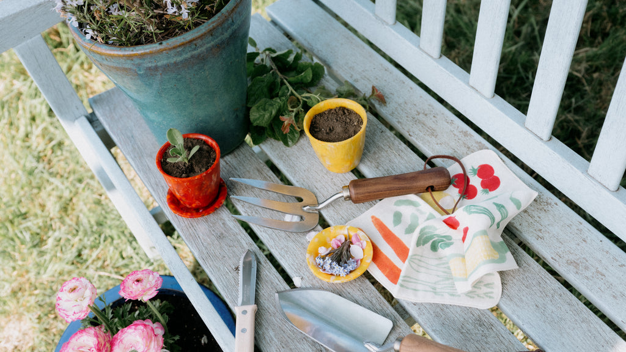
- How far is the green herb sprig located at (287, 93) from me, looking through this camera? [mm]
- The camera is 1042 mm from the green herb sprig located at (287, 93).
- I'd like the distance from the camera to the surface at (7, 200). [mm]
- Around 1425 mm.
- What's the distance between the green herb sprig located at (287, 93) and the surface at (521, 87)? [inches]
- That's roughly 24.2 in.
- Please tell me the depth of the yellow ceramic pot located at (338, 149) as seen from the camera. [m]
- Approximately 0.951 m.
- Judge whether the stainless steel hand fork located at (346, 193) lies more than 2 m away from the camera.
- no
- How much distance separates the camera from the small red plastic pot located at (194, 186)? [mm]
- 933 mm or so.
